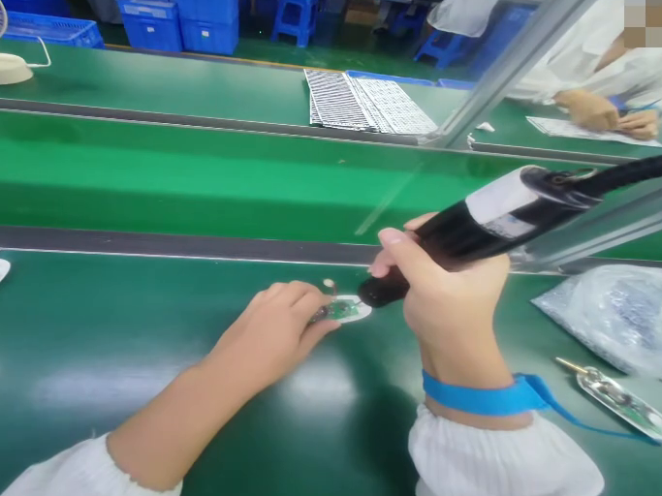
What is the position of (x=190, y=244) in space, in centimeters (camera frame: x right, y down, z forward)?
(-17.2, -0.5, 34.9)

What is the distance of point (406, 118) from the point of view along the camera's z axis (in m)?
0.660

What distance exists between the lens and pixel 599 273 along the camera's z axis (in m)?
0.408

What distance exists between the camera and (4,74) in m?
0.440

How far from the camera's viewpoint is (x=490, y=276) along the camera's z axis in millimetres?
218

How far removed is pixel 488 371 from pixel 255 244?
26.2 centimetres

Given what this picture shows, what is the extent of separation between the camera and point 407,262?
0.662 feet

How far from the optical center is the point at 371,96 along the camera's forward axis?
0.693 metres

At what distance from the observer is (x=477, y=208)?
0.544 ft

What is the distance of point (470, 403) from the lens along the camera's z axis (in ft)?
0.737

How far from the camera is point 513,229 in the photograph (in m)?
0.159

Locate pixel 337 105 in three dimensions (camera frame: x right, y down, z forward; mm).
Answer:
(14, -412, 616)

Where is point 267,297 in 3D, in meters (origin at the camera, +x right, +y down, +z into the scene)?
(-0.064, 0.065, 0.302)
